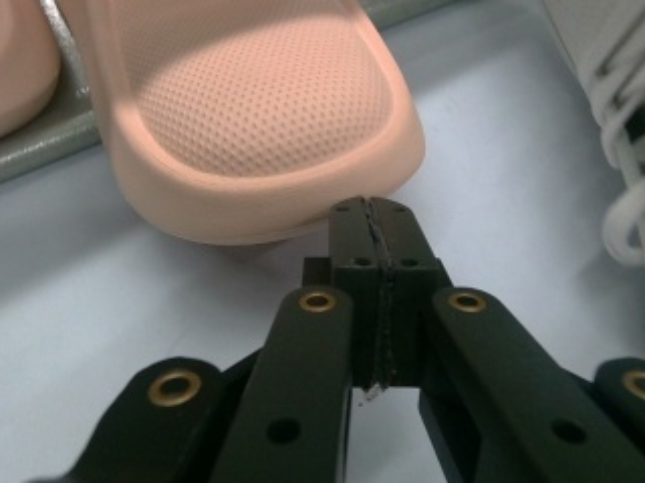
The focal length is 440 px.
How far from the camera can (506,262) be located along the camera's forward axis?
14.6cm

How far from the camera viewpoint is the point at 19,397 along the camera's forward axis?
0.384ft

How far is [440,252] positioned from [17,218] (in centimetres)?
13.8

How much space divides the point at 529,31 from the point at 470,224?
124mm

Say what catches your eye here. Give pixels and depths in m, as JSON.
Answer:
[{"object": "pink slipper", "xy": [254, 111], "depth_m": 0.115}]

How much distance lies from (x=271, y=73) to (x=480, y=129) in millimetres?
95

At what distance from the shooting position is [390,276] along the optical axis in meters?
0.08

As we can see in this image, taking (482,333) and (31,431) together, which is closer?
(482,333)

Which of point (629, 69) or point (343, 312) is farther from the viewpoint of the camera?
point (629, 69)

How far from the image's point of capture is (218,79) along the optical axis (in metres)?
0.12

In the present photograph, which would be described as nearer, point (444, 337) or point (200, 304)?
point (444, 337)

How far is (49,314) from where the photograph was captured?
128 millimetres

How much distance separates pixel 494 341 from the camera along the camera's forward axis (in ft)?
0.21

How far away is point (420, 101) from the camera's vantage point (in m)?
0.18

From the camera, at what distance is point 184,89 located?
0.12 metres

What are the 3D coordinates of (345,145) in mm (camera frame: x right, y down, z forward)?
(6, -25, 113)

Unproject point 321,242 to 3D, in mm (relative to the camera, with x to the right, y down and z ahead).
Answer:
(0, 0, 141)

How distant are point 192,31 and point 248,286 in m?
0.08
